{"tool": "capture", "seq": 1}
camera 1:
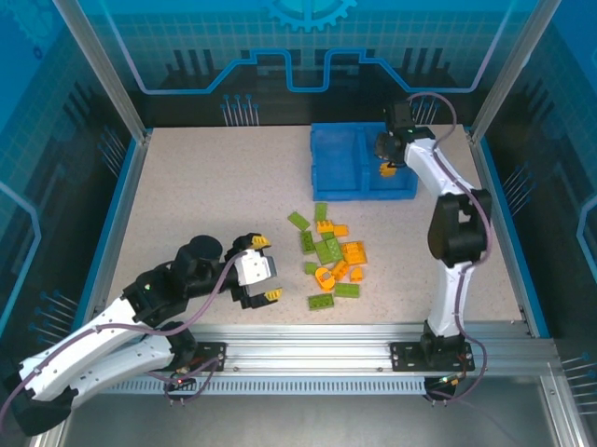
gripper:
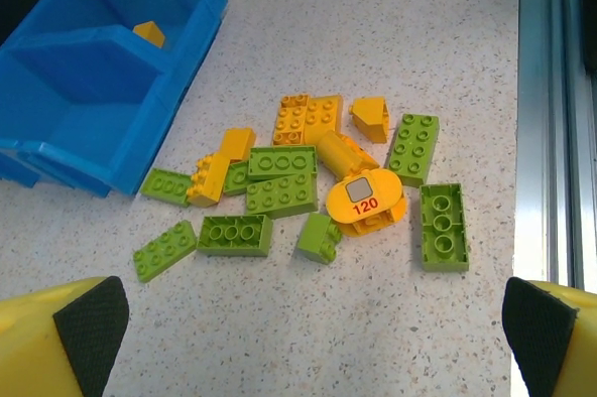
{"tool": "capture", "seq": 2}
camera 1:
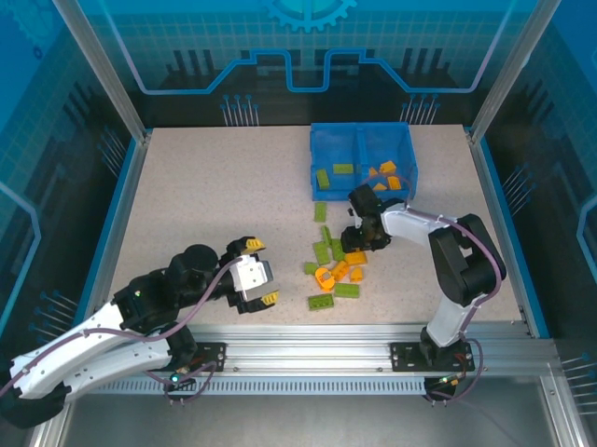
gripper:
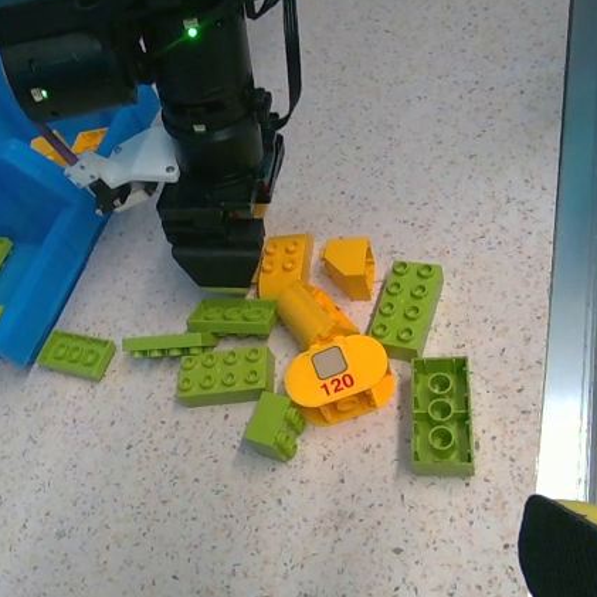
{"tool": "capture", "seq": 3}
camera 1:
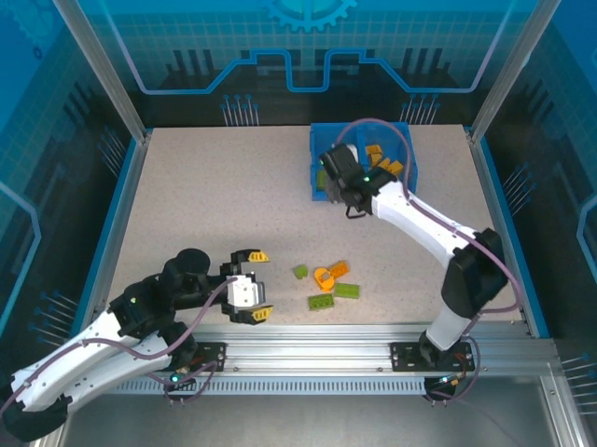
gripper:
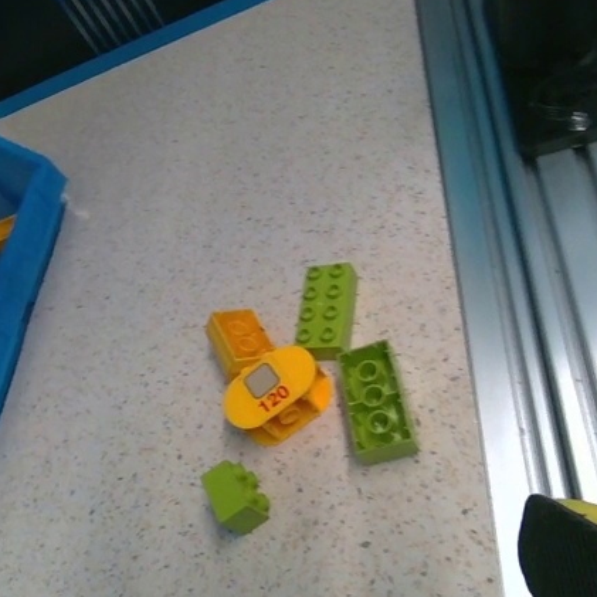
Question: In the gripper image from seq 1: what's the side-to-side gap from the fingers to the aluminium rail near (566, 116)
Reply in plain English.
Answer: 215 mm to the right or so.

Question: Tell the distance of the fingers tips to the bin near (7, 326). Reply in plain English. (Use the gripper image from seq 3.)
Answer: Distance is 441 mm.

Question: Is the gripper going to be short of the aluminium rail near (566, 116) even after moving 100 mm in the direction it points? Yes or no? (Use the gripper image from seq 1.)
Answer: Yes.

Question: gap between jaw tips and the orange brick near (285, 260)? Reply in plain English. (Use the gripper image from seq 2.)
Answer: About 318 mm from the orange brick near (285, 260).

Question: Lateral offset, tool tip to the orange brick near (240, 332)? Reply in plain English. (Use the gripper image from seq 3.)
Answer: Estimate: 10 mm to the left.

